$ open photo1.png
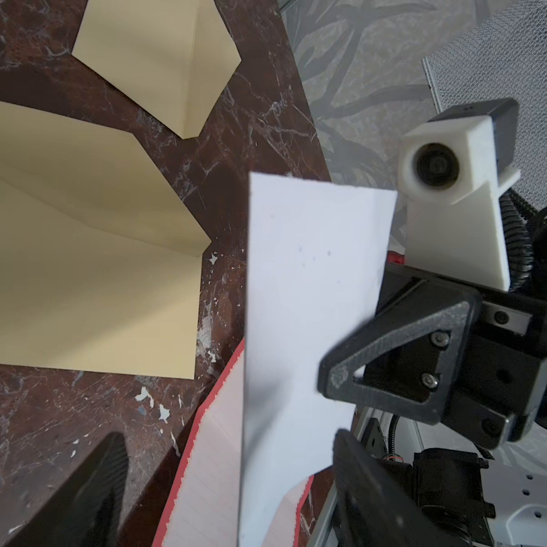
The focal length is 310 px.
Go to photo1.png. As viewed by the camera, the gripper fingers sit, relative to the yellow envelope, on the right.
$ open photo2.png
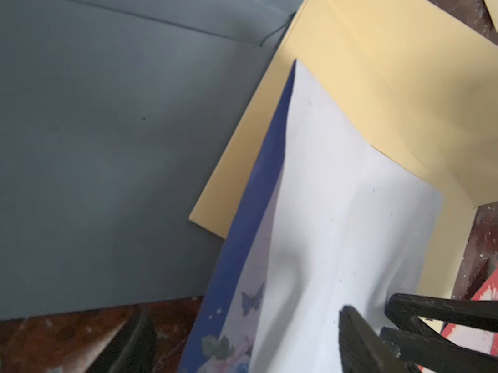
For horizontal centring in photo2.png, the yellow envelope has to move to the left.
